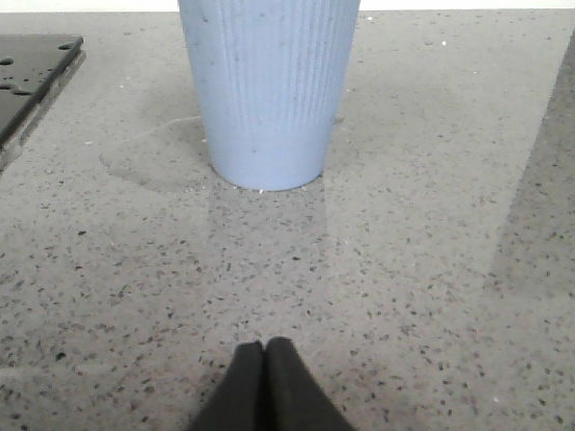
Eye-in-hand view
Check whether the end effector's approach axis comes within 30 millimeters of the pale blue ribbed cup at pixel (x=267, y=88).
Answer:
no
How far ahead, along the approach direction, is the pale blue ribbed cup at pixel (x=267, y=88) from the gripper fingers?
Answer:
111 millimeters
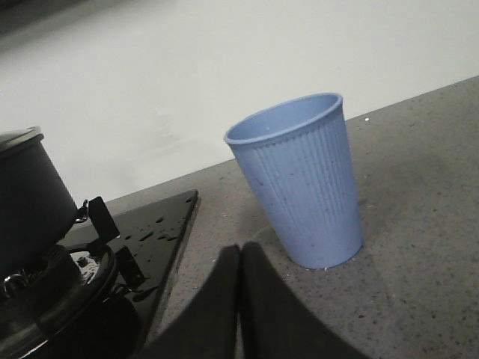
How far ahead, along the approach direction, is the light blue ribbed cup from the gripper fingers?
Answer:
107 millimeters
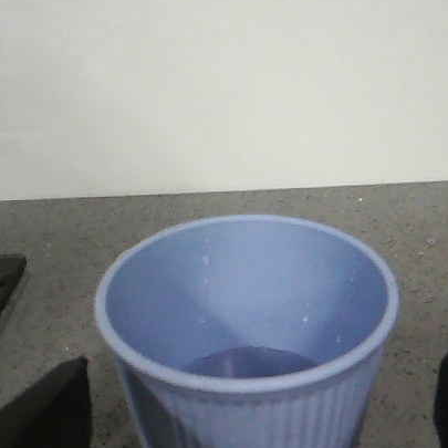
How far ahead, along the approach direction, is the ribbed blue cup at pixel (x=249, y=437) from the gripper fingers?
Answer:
7 millimeters
